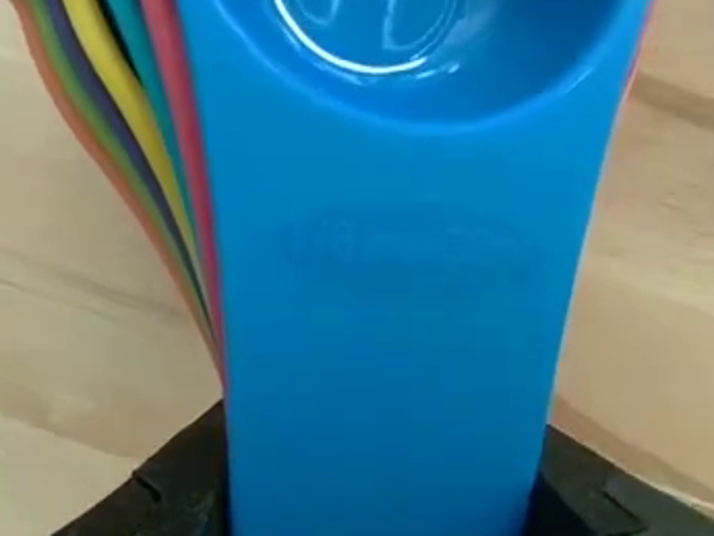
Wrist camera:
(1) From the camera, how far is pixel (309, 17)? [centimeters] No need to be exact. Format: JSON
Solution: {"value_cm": 6}
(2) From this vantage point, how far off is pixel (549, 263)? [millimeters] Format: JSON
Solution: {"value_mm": 66}
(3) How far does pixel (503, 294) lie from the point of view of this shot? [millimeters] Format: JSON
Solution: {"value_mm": 66}
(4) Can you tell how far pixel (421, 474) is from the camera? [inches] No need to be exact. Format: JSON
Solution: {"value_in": 3}
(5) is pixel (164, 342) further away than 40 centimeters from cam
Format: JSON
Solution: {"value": false}
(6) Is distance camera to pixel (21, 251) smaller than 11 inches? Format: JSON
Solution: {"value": true}
